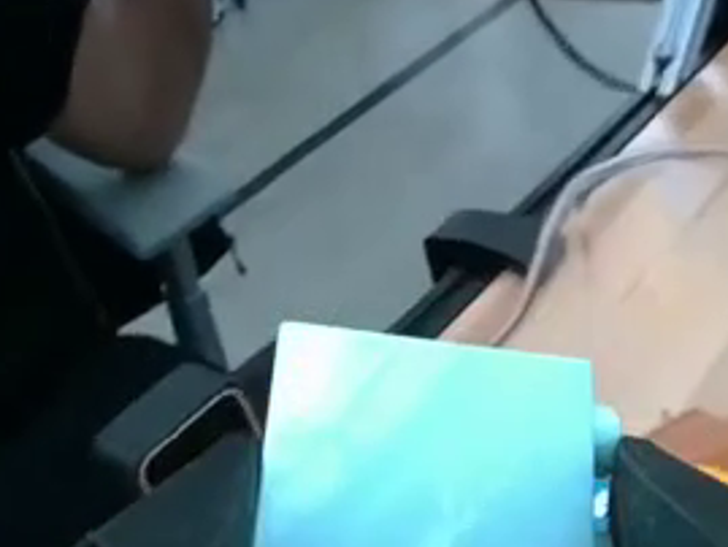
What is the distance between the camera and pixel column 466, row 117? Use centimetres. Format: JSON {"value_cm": 230.0}
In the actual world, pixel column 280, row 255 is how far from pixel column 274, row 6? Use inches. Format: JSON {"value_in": 68.5}
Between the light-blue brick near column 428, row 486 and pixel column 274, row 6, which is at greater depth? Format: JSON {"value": "pixel column 274, row 6"}
